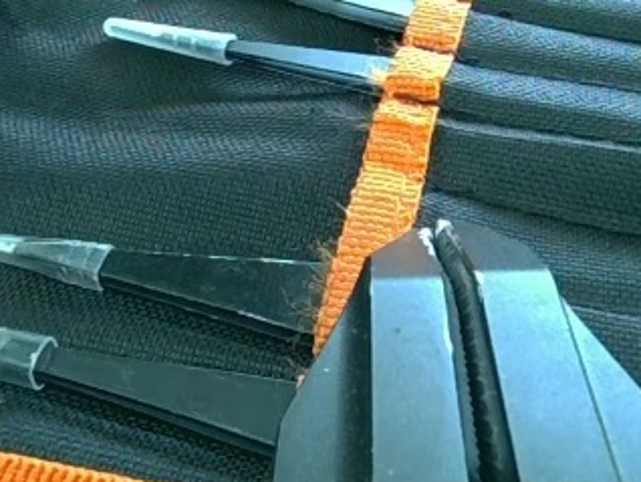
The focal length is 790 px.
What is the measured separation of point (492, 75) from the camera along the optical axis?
0.134m

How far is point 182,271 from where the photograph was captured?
11.6 centimetres

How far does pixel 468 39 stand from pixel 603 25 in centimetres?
2.7

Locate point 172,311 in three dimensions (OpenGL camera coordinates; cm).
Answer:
(-2.1, -1.0, -11.4)

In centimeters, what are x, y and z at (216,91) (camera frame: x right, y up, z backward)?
(-1.8, 2.7, -14.1)

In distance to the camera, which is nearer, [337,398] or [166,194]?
[337,398]

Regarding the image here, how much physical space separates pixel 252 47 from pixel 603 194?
0.067 metres

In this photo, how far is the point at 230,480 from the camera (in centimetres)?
9.6

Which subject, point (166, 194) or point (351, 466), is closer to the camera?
point (351, 466)

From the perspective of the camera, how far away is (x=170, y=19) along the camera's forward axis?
0.155m

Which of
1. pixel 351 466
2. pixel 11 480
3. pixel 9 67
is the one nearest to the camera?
pixel 351 466

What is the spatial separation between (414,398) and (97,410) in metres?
0.053

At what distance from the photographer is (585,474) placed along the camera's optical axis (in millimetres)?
58

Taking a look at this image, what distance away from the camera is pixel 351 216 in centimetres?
12.0

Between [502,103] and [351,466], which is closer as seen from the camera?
[351,466]

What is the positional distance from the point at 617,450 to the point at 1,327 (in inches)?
3.44

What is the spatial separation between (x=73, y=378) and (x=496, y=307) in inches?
2.27

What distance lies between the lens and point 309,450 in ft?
0.209

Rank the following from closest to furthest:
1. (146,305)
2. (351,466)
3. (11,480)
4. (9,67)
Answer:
(351,466), (11,480), (146,305), (9,67)

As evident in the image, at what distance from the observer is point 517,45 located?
14.0 cm

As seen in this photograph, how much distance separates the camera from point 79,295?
118 mm

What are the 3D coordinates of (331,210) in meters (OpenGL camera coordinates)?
(0.002, 0.005, -0.122)
